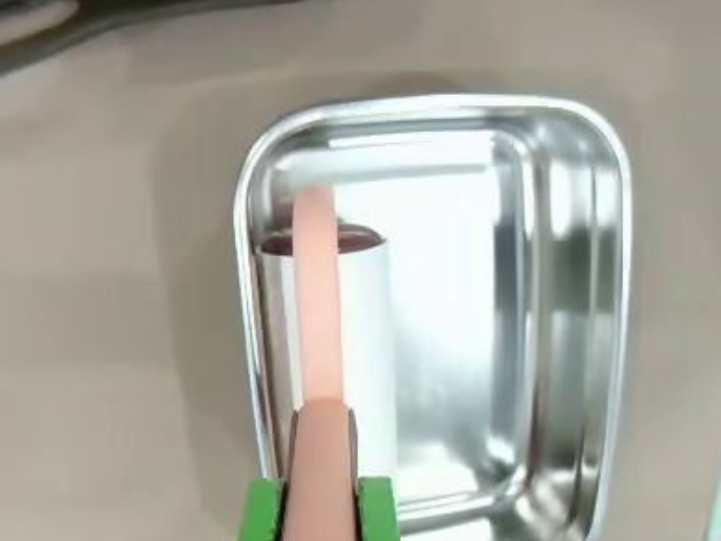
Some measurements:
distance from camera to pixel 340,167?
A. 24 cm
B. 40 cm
A
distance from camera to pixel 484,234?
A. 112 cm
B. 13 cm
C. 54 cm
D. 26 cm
D
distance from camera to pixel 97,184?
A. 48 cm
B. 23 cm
B
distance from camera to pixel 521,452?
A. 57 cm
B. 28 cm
B
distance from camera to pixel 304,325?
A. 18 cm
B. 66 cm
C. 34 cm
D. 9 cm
A
